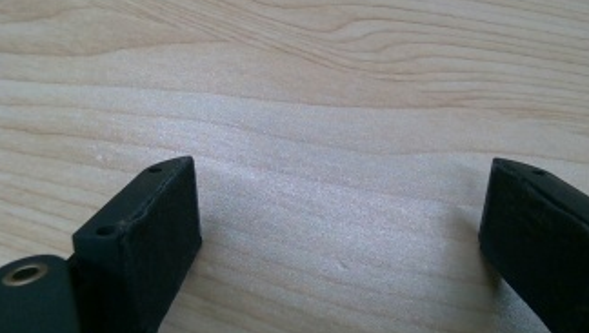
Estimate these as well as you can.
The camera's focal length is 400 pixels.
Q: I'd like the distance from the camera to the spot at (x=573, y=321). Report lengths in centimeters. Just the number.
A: 5.9
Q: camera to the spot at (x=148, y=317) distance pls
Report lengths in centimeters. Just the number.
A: 6.8
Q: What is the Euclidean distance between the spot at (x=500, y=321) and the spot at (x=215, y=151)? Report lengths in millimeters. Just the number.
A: 87
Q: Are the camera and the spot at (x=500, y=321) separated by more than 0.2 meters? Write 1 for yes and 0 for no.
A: 0
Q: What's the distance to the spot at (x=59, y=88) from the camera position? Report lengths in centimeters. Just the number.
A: 12.7
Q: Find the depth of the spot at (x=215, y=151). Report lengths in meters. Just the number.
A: 0.116
